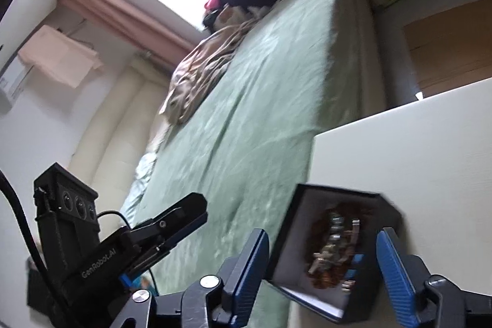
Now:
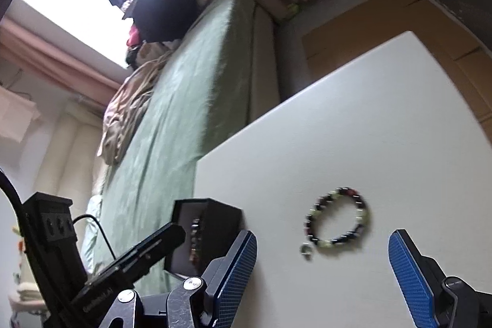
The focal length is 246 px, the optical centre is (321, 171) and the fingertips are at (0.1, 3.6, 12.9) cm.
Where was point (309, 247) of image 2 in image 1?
out of view
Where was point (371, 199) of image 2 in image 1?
out of view
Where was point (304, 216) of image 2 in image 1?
out of view
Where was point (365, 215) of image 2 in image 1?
out of view
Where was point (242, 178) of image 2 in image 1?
[401, 172]
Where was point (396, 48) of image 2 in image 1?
out of view
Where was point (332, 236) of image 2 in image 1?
out of view
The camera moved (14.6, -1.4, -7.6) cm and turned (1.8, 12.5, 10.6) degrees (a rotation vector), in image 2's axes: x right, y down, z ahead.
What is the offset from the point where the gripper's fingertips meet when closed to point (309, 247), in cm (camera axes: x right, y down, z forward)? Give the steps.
Match in image 1: out of view, so can't triangulate
Depth: about 24.8 cm
Right of the camera = (x - centre x) * depth / focal length = (309 - 321) * 24.8 / 246 = -1.2 cm
Down from the camera = (y - centre y) * depth / focal length = (247 - 171) * 24.8 / 246 = 7.7 cm
From the fingertips = (right, down, depth) - fingertips = (-1.2, 7.7, 24.8) - (0.1, 3.6, 12.9) = (-1.3, 4.1, 11.9) cm
Between the fingers? no
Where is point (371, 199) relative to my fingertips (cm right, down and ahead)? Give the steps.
Match in image 1: out of view, so can't triangulate
Depth: about 23.0 cm
Right of the camera = (x - centre x) * depth / focal length = (371 - 321) * 23.0 / 246 = 4.7 cm
Down from the camera = (y - centre y) * depth / focal length = (199 - 171) * 23.0 / 246 = 2.6 cm
From the fingertips = (right, down, depth) - fingertips = (4.7, 2.6, 23.0) - (0.1, 3.6, 12.9) = (4.6, -1.0, 10.1) cm
Between the fingers? no
